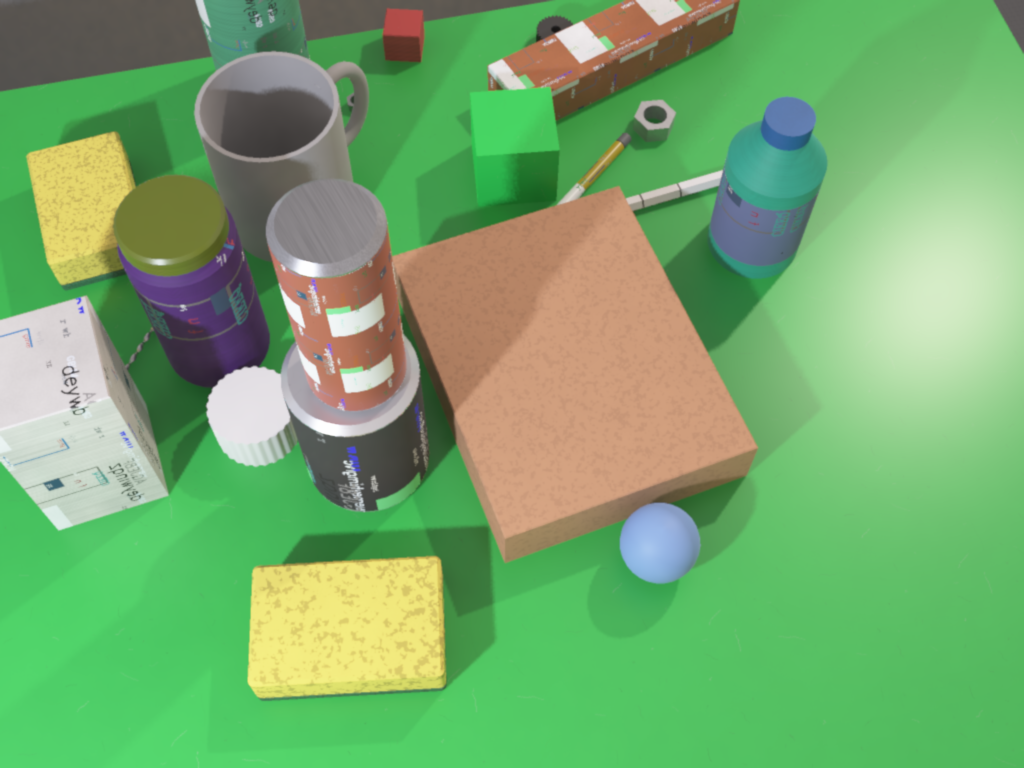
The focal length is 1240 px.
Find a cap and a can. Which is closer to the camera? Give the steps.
Cap: pixel (251, 417), depth ≈ 73.3 cm
Can: pixel (339, 291), depth ≈ 54.2 cm
Compare the depths: 54.2 < 73.3
Closer to the camera: can
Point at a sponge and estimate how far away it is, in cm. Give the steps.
Pixel: (347, 629)
Edge pixels: (250, 634), (443, 623)
Apparent size = √((443 - 250)² + (634 - 623)²) = 193 px
Real size ≈ 10.4 cm
Depth = focal length × real size / apparent size = 1240 × 10.4 / 193 = 66.8 cm
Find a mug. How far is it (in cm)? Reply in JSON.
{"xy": [275, 124], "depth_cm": 82.5}
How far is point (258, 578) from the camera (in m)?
0.682
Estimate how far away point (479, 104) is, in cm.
81.9
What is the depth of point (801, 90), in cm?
89.7
